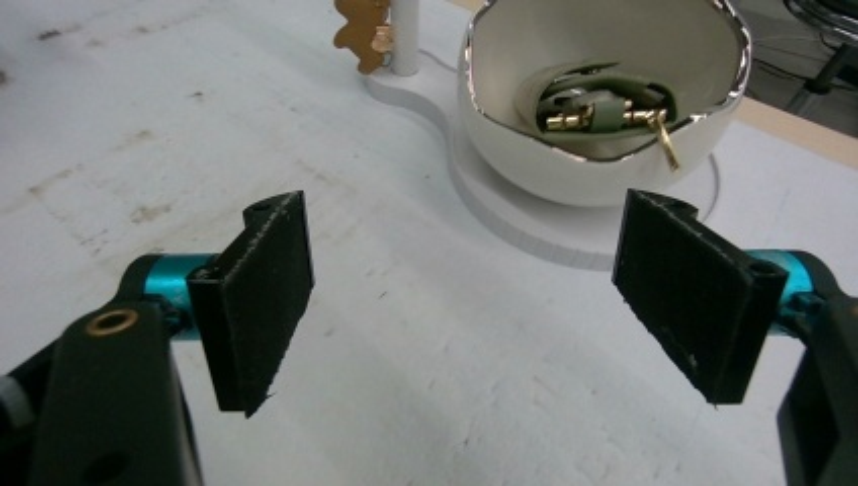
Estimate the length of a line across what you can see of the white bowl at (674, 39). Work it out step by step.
Physical size ≈ 11.9 cm
Edge pixels: (460, 103), (737, 103)
Size in the image = 737 − 460 = 277 px
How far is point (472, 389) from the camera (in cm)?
19.6
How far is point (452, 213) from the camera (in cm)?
25.8
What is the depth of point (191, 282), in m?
0.070
